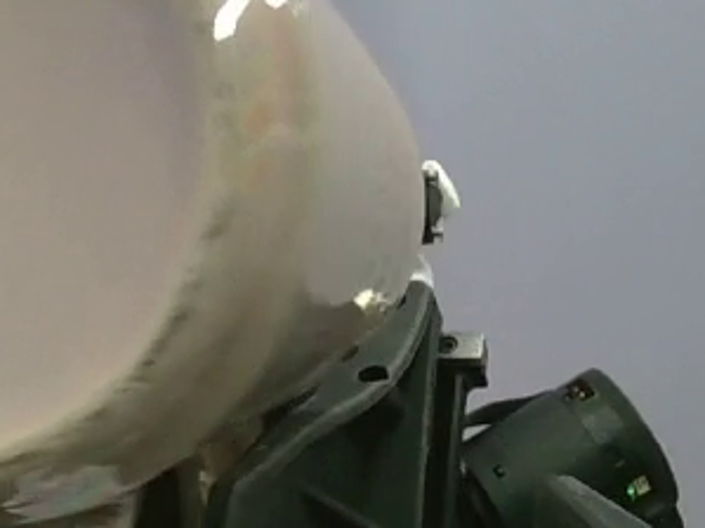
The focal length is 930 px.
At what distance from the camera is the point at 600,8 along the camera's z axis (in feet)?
2.25

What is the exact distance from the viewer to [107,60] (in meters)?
0.10

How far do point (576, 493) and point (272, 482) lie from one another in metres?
0.07

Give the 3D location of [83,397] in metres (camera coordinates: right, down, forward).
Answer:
(-0.029, 0.014, 0.098)

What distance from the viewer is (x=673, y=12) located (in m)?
0.68

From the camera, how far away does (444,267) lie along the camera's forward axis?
73.2 cm

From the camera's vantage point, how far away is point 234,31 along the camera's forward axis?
10.0 centimetres

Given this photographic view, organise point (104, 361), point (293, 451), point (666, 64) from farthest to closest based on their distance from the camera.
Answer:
point (666, 64) → point (293, 451) → point (104, 361)

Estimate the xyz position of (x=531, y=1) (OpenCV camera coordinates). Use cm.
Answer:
(12.8, -18.6, 69.5)

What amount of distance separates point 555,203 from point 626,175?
0.177ft

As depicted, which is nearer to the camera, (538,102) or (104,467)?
(104,467)

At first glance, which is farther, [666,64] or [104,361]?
[666,64]

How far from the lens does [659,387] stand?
0.71m

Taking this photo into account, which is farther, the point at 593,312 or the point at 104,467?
the point at 593,312

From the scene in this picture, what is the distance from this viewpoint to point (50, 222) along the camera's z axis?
0.10m

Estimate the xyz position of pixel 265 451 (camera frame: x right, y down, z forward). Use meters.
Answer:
(-0.017, 0.037, 0.178)

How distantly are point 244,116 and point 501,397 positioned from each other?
0.66 meters

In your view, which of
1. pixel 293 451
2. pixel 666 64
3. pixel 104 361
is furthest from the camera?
pixel 666 64

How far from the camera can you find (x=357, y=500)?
212 mm

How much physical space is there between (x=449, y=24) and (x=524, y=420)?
450mm

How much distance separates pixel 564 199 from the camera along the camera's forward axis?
0.71 meters

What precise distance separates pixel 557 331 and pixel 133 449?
647 millimetres

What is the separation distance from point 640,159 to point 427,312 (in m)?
0.49
